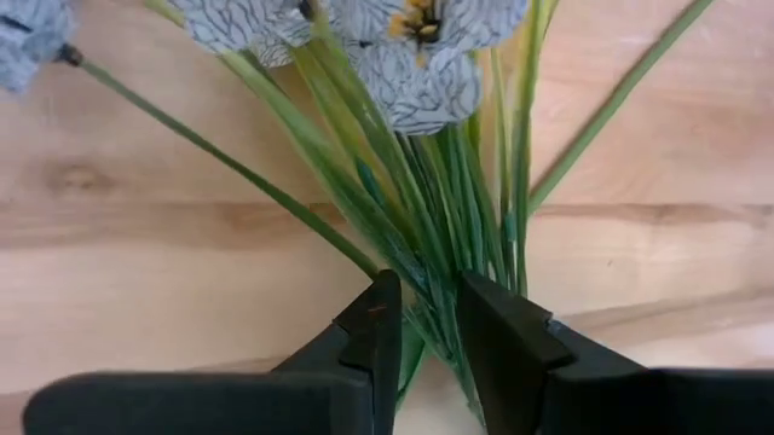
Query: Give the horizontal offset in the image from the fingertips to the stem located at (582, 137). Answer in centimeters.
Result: right by 6.8 cm
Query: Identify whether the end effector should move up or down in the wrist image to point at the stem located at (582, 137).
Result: up
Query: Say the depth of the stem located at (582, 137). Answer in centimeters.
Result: ~15.8 cm
